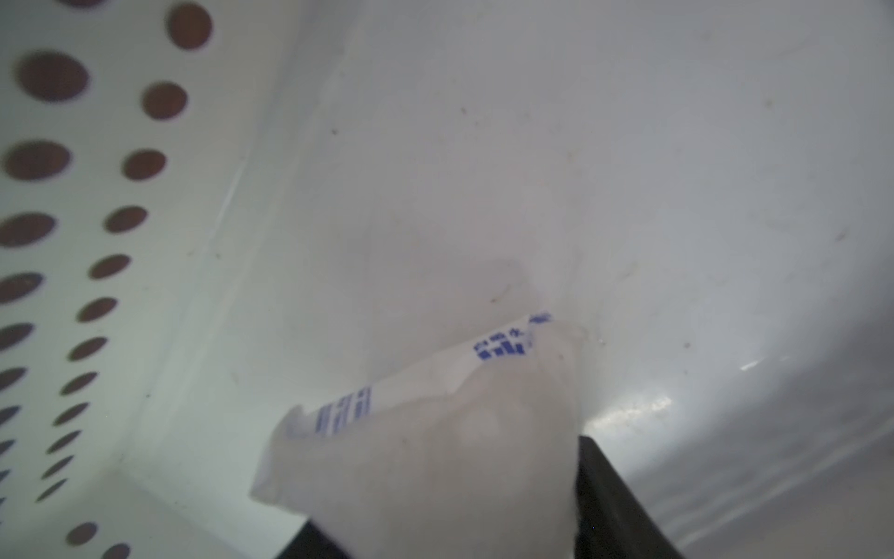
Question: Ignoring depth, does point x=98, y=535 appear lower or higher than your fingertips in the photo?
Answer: lower

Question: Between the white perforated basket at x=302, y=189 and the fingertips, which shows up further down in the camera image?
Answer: the fingertips

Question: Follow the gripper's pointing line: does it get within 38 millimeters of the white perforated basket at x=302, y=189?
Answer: no

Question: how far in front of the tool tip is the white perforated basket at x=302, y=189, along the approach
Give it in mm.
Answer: 30 millimeters

